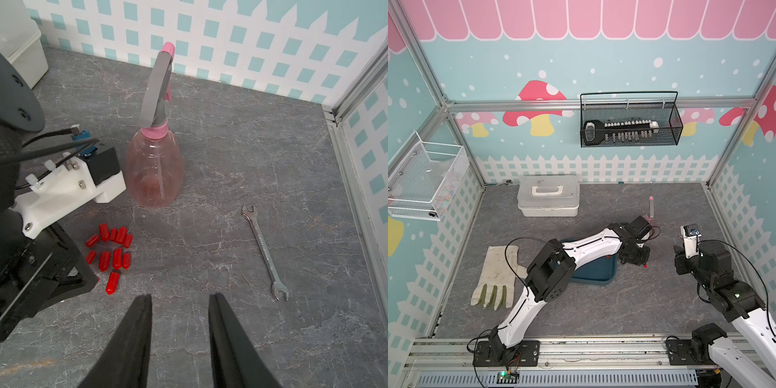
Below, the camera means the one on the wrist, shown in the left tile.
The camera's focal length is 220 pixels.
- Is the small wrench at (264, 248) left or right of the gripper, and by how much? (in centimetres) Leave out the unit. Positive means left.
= -12.4
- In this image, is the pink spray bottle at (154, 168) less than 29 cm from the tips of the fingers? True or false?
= True
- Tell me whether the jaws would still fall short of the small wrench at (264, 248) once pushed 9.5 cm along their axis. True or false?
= True
